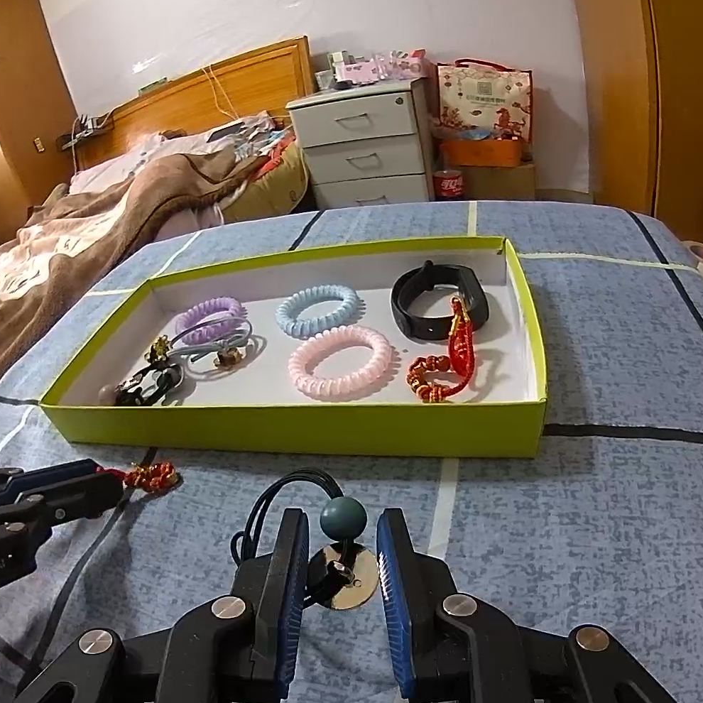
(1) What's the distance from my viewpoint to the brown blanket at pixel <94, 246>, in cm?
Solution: 81.6 cm, roughly.
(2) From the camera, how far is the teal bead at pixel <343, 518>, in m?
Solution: Roughly 0.118 m from the viewpoint.
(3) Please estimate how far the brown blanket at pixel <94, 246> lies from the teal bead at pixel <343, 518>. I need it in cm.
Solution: Somewhere around 97.4 cm.
